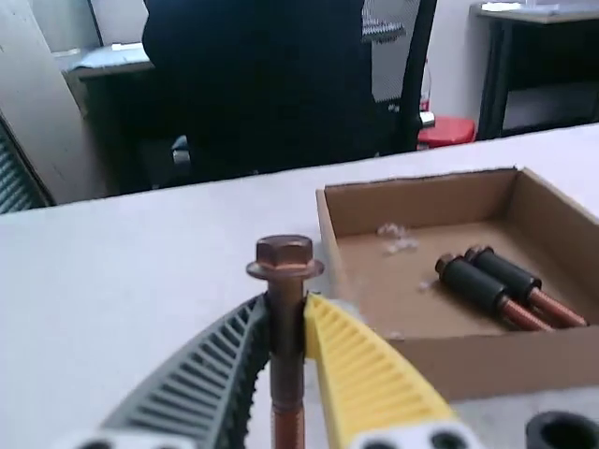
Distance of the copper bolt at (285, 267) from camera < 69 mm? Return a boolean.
false
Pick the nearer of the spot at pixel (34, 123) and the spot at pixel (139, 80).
the spot at pixel (34, 123)
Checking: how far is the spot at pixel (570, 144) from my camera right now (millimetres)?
445 mm
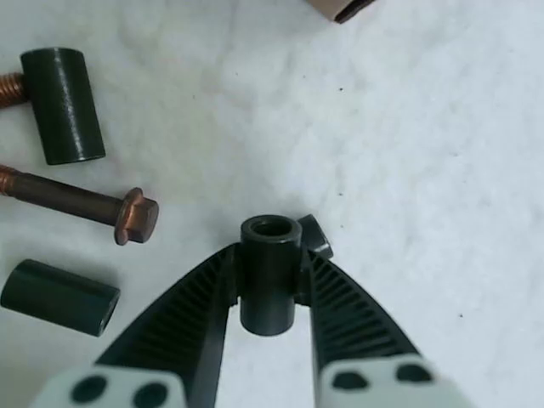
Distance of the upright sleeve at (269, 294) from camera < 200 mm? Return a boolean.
true
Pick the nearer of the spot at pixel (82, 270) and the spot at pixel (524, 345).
the spot at pixel (82, 270)
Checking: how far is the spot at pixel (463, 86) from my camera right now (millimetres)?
144 mm
